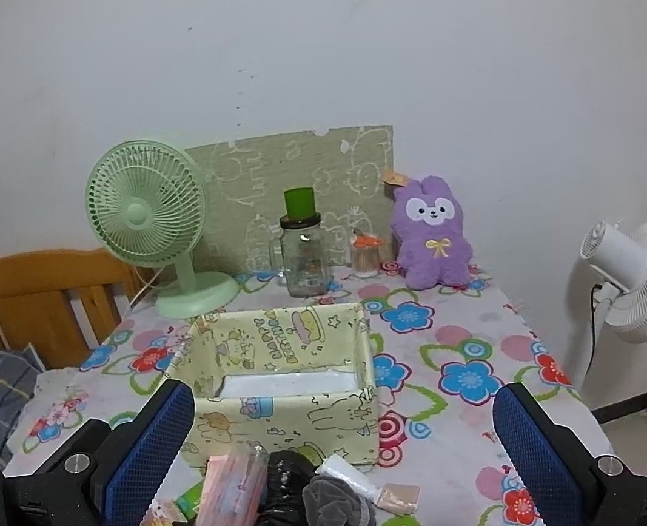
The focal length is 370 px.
The spot at (523, 367) and the spot at (142, 508): which is further from the camera?
a) the spot at (523, 367) b) the spot at (142, 508)
a
Compute the depth of the spot at (282, 96) in camera coordinates.
a) 6in b) 26in c) 3in d) 13in
b
How far is the spot at (398, 142) from me, looking through this camera?
a) 54in b) 27in c) 108in
b
How much farther than the spot at (543, 463) is the spot at (441, 497) from the camera?
a) 4in b) 1in c) 3in d) 8in
d
How far do you reckon the spot at (523, 367) is from the spot at (516, 243)?
a) 140in b) 34in c) 17in d) 69in
c
I'd like the distance from the camera to the spot at (516, 243).
a) 30in b) 3in c) 14in d) 6in
a
